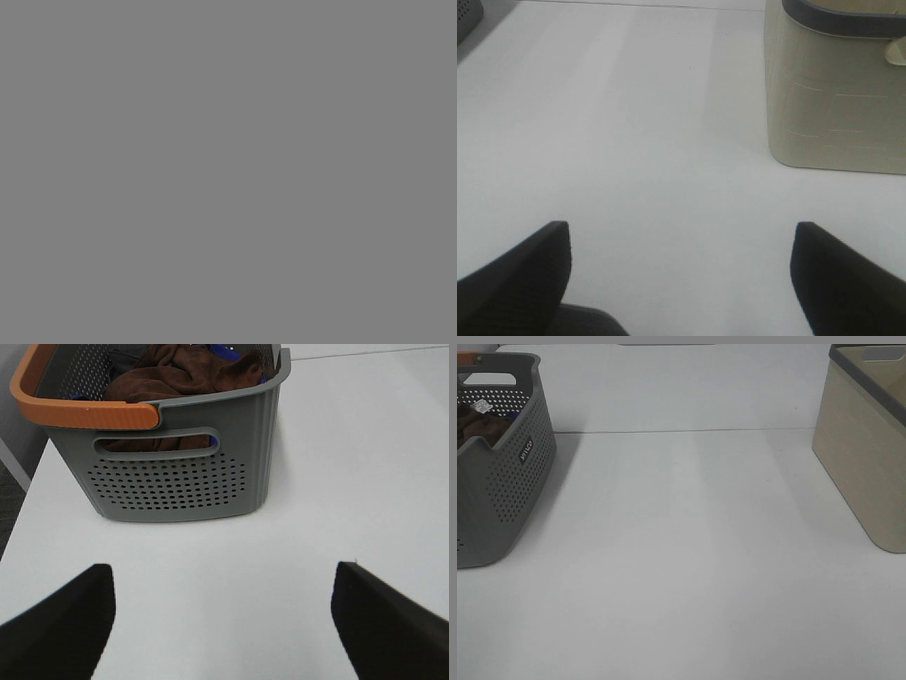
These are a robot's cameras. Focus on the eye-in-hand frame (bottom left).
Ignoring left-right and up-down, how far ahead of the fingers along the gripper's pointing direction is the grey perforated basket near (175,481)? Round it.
26 cm
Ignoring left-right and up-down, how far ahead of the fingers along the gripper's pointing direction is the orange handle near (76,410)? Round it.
21 cm
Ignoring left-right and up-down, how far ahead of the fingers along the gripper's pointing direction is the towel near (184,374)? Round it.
41 cm
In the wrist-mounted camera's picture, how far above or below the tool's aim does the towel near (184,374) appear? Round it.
6 cm up
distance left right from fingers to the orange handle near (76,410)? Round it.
12 cm to the left
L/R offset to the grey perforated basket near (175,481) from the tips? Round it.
5 cm to the left
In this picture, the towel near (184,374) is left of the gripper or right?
Left
